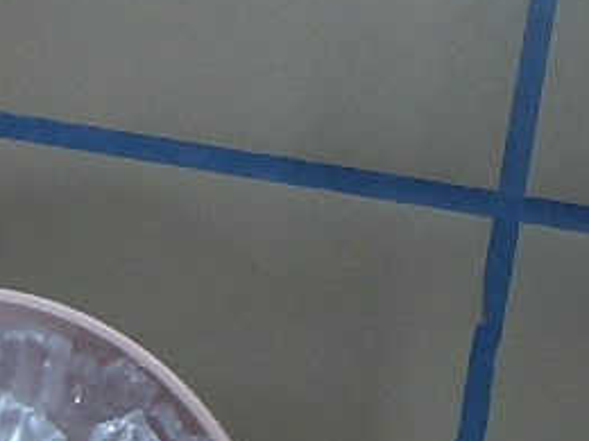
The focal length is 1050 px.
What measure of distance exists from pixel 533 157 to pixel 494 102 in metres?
0.025

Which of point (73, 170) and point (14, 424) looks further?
point (73, 170)

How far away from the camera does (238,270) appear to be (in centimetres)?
39.8

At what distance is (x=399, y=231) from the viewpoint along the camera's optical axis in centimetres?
39.1

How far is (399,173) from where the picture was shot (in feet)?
1.289

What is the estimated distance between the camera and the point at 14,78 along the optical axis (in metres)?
0.420

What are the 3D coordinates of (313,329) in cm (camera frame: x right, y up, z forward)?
(0.7, -4.1, 39.2)

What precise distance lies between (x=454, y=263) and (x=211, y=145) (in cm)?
10.3

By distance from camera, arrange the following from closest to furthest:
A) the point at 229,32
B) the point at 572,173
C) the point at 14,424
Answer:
the point at 14,424, the point at 572,173, the point at 229,32

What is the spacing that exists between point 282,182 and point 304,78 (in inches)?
1.62

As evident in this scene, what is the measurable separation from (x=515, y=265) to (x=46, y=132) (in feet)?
0.615

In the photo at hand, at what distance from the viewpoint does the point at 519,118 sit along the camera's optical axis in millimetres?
388

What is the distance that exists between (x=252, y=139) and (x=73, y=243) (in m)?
0.079

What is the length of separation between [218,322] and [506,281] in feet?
0.356

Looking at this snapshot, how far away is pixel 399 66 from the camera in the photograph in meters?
0.397

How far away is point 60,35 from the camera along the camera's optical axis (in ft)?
1.373

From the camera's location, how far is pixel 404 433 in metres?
0.383

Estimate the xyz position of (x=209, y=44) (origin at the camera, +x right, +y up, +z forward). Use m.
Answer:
(-0.033, 0.069, 0.409)

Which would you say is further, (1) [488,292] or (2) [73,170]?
(2) [73,170]

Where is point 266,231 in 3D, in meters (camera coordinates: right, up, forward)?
(-0.010, -0.004, 0.398)

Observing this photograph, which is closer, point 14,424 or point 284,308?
point 14,424

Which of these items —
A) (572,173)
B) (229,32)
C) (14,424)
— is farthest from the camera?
(229,32)

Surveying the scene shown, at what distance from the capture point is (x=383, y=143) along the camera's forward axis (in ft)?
1.295
